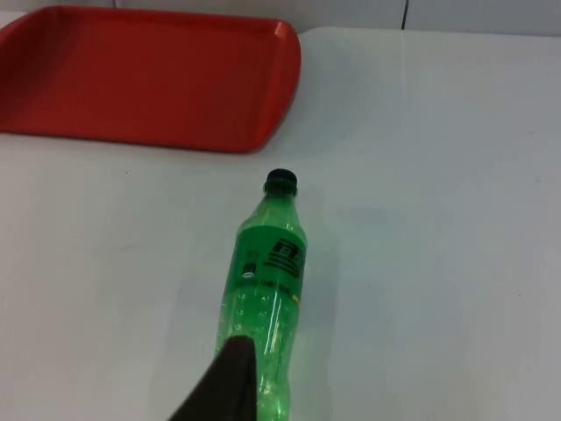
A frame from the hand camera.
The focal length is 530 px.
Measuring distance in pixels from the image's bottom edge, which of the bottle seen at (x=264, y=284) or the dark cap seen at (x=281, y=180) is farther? the dark cap
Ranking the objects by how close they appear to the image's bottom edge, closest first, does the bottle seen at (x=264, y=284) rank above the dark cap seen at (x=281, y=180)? yes
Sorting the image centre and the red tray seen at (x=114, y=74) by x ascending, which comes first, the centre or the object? the object
